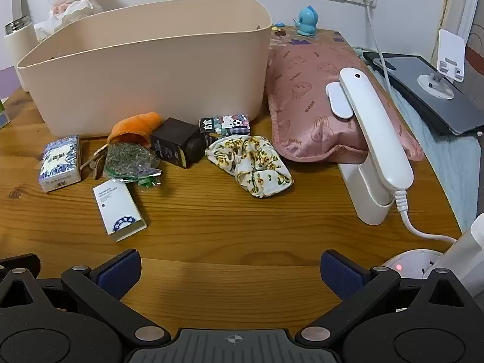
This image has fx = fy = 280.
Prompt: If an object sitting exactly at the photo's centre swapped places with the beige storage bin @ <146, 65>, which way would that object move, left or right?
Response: left

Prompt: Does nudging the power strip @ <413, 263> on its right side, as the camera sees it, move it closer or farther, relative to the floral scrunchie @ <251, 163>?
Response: closer

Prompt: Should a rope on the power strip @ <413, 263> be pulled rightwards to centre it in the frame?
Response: no

